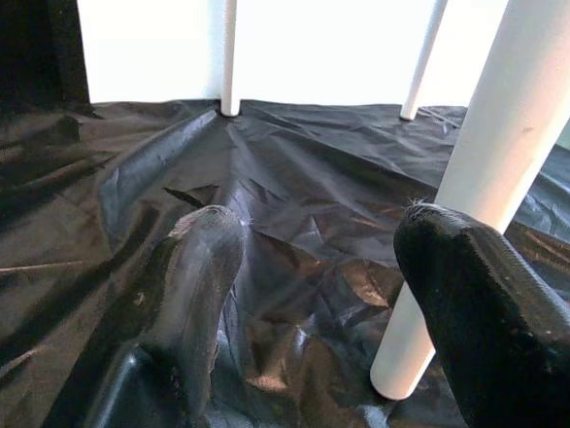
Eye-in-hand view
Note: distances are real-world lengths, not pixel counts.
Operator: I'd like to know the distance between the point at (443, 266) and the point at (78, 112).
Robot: About 51.0 cm
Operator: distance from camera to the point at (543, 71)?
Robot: About 12.9 cm
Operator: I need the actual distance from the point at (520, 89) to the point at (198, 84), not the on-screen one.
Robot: About 50.4 cm
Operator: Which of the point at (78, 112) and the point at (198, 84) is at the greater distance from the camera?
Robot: The point at (198, 84)
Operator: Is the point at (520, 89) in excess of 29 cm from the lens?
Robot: No
